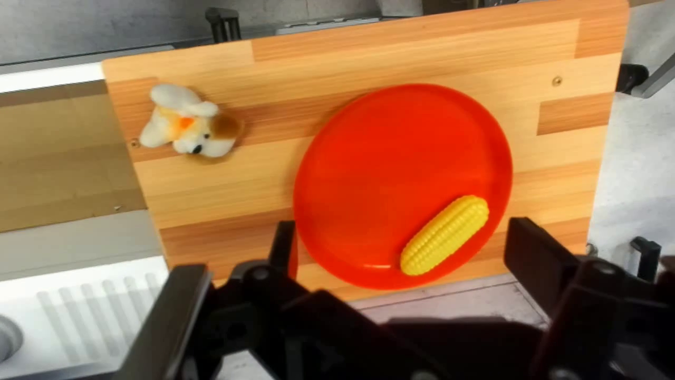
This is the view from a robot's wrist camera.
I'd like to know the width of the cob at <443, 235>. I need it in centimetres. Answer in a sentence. Measured across, the cob at <443, 235> comes to 3.8 centimetres.
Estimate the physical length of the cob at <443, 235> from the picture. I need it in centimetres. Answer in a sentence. The estimated length of the cob at <443, 235> is 9.7 centimetres.
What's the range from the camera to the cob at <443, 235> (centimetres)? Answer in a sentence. From the viewpoint of this photo, the cob at <443, 235> is 34.0 centimetres away.
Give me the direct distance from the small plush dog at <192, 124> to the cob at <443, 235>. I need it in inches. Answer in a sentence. The cob at <443, 235> lies at a distance from the small plush dog at <192, 124> of about 8.8 inches.
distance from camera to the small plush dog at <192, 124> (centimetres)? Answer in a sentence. The distance between the lens and the small plush dog at <192, 124> is 26.5 centimetres.
